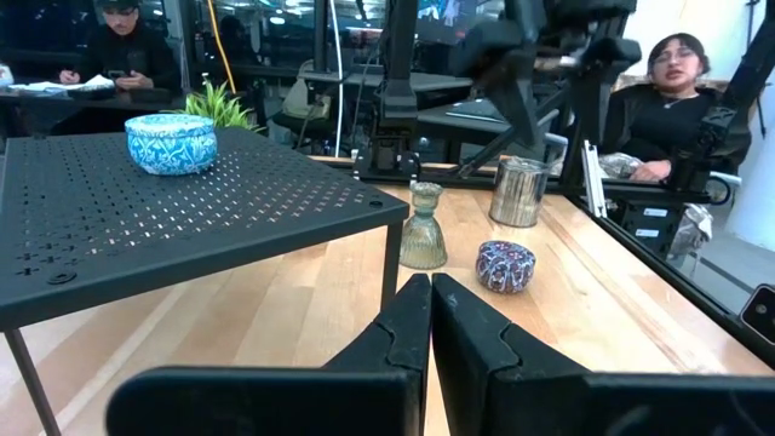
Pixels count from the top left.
hey which is nearer the gripper tips, the blue patterned cup at 171,138 or the purple patterned holder at 506,259?
Answer:
blue patterned cup
